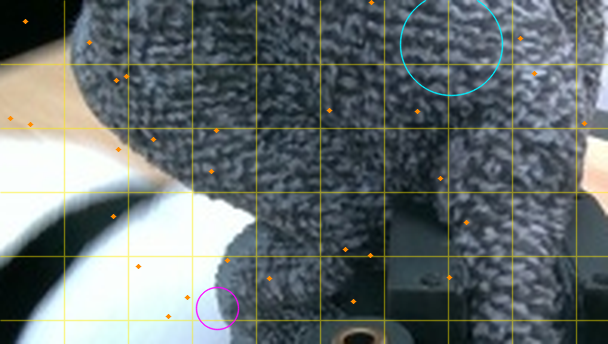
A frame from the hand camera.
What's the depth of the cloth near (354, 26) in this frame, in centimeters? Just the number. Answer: 8.6
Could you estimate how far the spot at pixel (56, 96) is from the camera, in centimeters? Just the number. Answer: 52.9
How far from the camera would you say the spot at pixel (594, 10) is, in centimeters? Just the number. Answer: 9.3
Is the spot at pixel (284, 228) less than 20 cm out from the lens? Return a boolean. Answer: true
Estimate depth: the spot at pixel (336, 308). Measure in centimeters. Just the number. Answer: 10.3
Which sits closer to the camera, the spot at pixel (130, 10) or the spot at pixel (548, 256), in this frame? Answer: spot at pixel (548, 256)
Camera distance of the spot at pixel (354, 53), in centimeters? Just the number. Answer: 8.8
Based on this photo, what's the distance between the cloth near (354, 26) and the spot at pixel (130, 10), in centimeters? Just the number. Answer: 3.2
